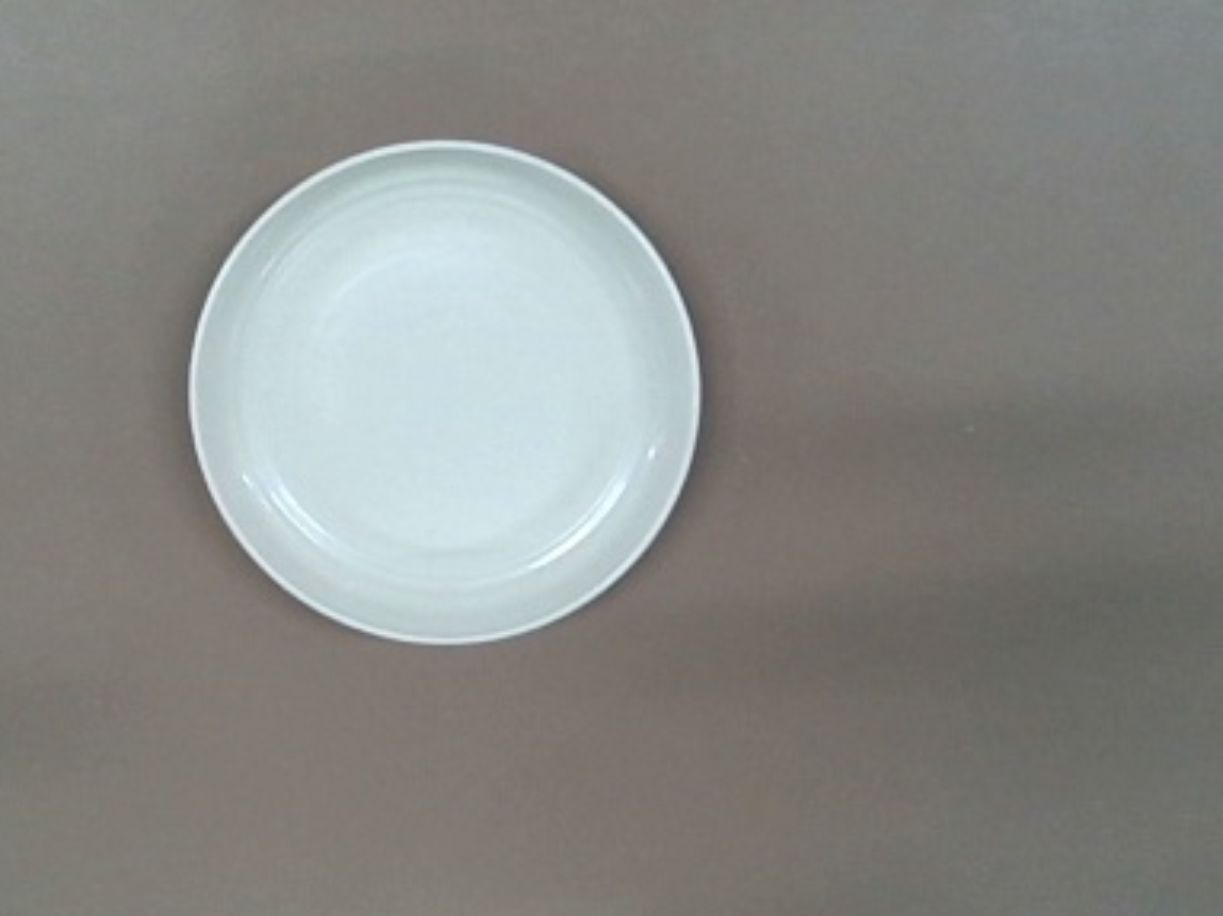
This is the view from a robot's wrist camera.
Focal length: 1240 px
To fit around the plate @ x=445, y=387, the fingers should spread 19.8 cm.
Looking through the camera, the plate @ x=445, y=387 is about 49.9 cm away.
